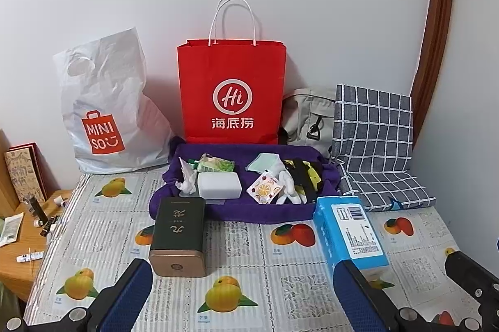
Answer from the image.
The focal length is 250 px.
1. The dark green tin width?
Options: 8 centimeters | 14 centimeters
8 centimeters
2. please estimate depth for the fruit-print sachet
Options: 107 centimeters | 50 centimeters | 73 centimeters
50 centimeters
